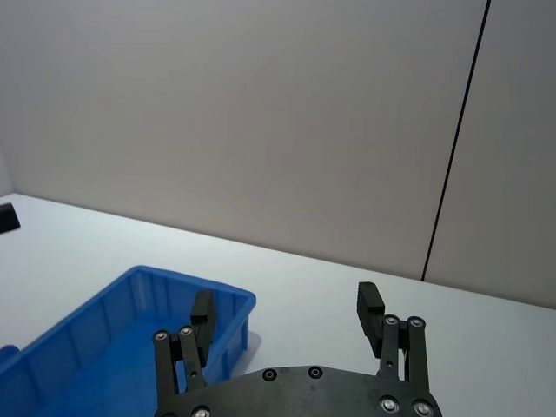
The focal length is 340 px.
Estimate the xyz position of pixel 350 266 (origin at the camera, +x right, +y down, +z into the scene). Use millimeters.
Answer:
(132, 102, 608)

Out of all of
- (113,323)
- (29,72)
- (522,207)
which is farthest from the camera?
(29,72)

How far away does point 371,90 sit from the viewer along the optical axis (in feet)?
1.607

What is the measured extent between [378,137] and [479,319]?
297mm

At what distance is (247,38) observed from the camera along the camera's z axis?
0.524 m

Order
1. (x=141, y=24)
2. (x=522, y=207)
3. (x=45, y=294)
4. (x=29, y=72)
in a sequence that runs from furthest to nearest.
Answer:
(x=29, y=72) > (x=141, y=24) > (x=45, y=294) > (x=522, y=207)

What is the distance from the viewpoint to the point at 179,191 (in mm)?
680

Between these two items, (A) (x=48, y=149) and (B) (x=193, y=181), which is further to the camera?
(A) (x=48, y=149)

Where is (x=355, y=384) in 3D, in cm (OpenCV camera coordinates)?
(2.3, 5.2, 10.0)

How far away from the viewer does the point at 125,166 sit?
0.704 meters

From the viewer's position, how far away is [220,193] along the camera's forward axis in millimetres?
647

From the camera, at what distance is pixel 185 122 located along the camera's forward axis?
0.616 metres

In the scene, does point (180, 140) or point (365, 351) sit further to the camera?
point (180, 140)

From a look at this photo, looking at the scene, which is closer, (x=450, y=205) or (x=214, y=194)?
(x=450, y=205)

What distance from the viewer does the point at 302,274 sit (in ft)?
1.888

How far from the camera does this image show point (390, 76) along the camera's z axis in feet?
1.554

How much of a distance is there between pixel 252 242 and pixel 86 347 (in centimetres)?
34.1

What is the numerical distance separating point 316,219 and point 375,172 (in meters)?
0.131

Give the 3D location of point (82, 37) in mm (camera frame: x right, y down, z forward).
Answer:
(-356, -315, 624)

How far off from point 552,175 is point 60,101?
865mm

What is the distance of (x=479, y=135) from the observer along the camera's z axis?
1.513ft

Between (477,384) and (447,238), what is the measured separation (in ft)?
0.704

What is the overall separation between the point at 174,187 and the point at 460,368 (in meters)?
0.556
